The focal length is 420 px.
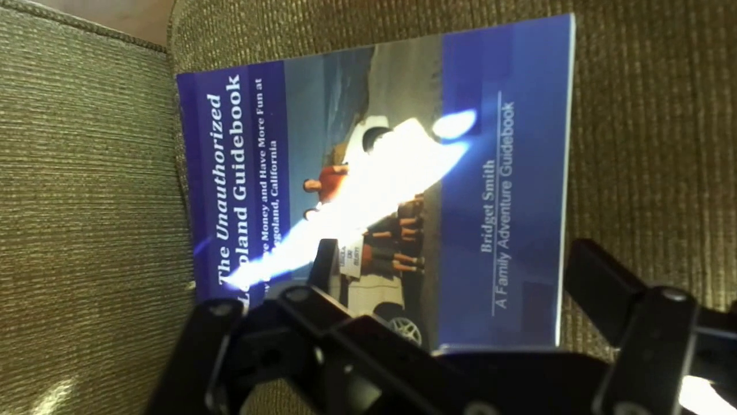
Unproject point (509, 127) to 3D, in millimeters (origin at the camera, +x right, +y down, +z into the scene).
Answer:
(59, -35, 182)

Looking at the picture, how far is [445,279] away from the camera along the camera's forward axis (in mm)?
199

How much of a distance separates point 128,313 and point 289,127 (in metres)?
0.168

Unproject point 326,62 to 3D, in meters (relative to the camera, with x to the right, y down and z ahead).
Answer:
(-0.024, -0.077, 0.221)

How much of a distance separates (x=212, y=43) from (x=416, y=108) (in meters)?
0.145

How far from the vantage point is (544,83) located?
0.571 feet

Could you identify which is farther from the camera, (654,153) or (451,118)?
(451,118)

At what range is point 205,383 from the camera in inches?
3.29

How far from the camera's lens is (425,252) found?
0.666 ft

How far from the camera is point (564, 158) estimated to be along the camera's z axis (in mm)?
172

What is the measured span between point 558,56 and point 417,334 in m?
0.139

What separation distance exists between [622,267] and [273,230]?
0.581 ft

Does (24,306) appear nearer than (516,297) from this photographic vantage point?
No

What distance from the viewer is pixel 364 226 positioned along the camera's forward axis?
0.218m

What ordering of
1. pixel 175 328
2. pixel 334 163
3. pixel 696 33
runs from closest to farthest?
pixel 696 33 < pixel 334 163 < pixel 175 328

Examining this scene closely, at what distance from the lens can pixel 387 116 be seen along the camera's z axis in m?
0.208

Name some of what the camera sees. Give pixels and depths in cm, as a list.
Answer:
- book [466,190]: 19.2 cm

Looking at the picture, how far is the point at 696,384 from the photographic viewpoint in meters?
0.157
